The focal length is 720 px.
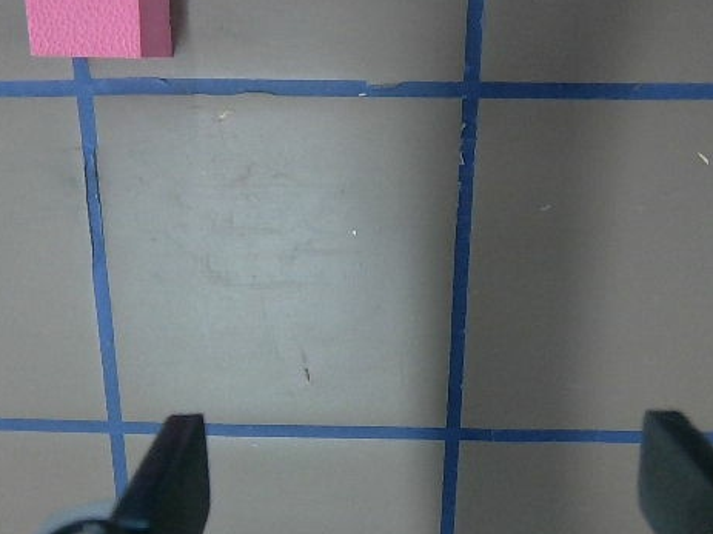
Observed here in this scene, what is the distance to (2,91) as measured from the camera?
17.71 inches

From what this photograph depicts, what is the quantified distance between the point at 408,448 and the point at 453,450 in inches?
1.25

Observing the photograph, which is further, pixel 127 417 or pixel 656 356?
pixel 127 417

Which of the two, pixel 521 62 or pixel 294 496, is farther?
pixel 294 496

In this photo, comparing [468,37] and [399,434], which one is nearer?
[468,37]

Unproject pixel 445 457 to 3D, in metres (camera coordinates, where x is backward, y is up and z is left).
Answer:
(-0.516, -0.136, -0.064)

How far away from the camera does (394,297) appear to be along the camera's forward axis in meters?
0.48

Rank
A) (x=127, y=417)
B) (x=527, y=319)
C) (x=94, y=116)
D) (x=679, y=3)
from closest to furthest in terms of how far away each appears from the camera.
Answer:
1. (x=679, y=3)
2. (x=94, y=116)
3. (x=527, y=319)
4. (x=127, y=417)

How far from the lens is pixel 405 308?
0.48m

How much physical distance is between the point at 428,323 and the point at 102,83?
259 mm

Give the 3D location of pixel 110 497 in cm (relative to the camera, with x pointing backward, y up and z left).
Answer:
(-53.8, -17.0, 18.1)

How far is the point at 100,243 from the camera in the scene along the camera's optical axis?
47.8 cm

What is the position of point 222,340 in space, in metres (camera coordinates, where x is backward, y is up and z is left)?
(-0.496, -0.050, 0.091)

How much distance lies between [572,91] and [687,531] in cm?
35.6

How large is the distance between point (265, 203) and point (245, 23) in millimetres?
111

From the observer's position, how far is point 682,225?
1.501ft

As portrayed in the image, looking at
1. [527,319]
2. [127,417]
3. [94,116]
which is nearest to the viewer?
[94,116]

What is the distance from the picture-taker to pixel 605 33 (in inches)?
16.69

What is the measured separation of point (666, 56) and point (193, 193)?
0.999ft

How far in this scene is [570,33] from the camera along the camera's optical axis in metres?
0.42

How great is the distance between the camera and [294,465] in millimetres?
523

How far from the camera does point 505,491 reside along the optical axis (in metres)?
0.52

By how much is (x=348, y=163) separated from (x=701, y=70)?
22.2cm
